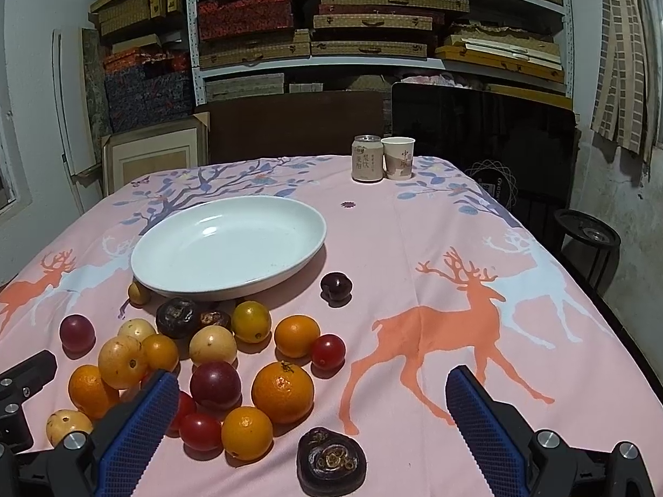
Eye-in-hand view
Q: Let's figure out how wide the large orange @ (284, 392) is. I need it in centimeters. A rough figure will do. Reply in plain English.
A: The true width of the large orange @ (284, 392) is 4cm.
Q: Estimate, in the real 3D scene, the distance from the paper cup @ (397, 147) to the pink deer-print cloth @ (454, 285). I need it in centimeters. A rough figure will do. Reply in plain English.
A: A string stretched from the paper cup @ (397, 147) to the pink deer-print cloth @ (454, 285) would measure 38cm.
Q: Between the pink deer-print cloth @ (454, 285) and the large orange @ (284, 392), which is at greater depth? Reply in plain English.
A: Between the large orange @ (284, 392) and the pink deer-print cloth @ (454, 285), the one that lies farther from the camera is the pink deer-print cloth.
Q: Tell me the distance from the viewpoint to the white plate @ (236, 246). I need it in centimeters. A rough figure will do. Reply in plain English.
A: Seen from the camera, the white plate @ (236, 246) lies at a depth of 44cm.
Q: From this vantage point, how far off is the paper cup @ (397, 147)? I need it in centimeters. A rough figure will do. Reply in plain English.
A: The paper cup @ (397, 147) sits 62cm from the camera.
